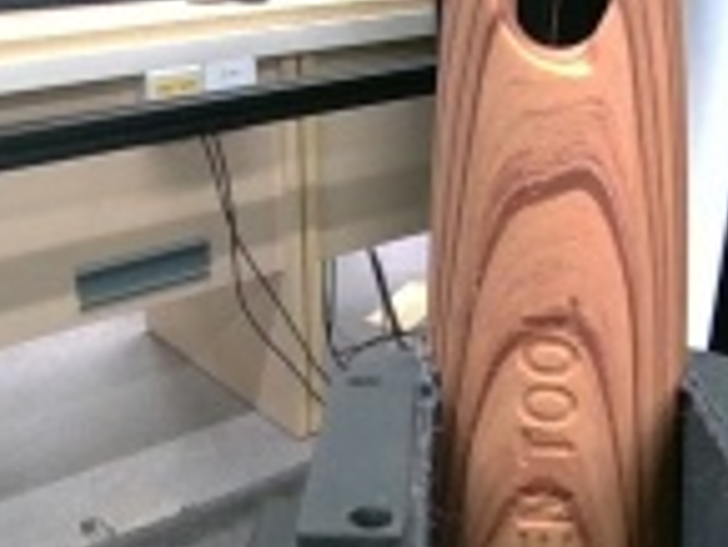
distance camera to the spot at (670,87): 9.3 centimeters
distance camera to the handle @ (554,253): 9.2 centimeters
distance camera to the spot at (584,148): 9.2 centimeters
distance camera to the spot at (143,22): 151.1 centimeters
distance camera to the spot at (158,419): 193.8 centimeters
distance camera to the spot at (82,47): 141.7 centimeters
